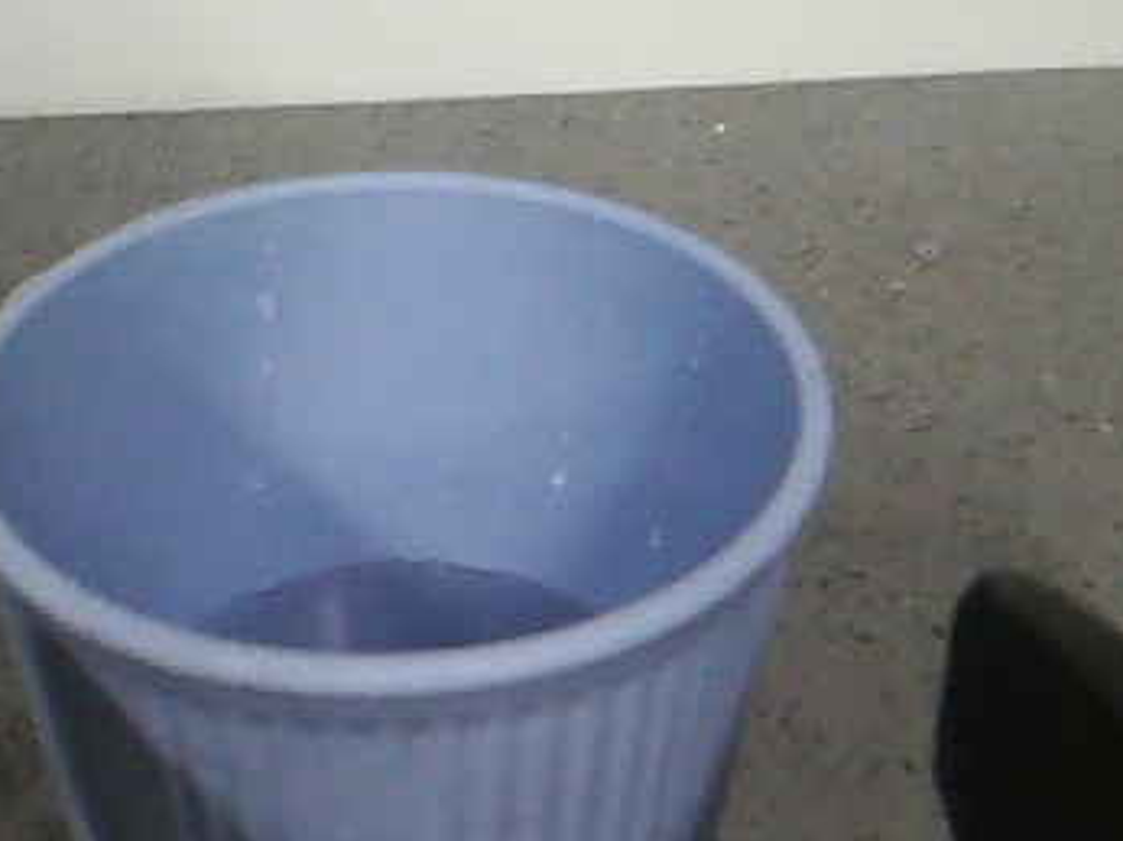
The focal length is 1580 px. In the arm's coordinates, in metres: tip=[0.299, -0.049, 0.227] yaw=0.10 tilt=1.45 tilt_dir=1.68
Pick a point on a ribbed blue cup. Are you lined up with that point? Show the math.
Ribbed blue cup: at (394, 826)
Spot straight below the gripper: (461, 713)
Error right in the image: about -0.006 m
Error up in the image: about 0.005 m, ignoring height (the point only appears below the landing spot because of the viewpoint)
Image right, in the arm's axes = (cos(yaw), sin(yaw)) = (cos(0.10), sin(0.10)) = (0.995, 0.100)
Image up, in the arm's axes = (-sin(yaw), cos(yaw)) = (-0.100, 0.995)
Move = error right * image right + error up * image up = -0.006 * (0.995, 0.100) + 0.005 * (-0.100, 0.995) = (-0.006, 0.004) m
Target = tip + move = (0.299, -0.049) + (-0.006, 0.004) = (0.293, -0.045) m
Length of the move = sqrt((-0.006)^2 + 0.004^2) = 0.007 m
Lined up (within 0.02 m)? 0.007 < 0.02, so yes
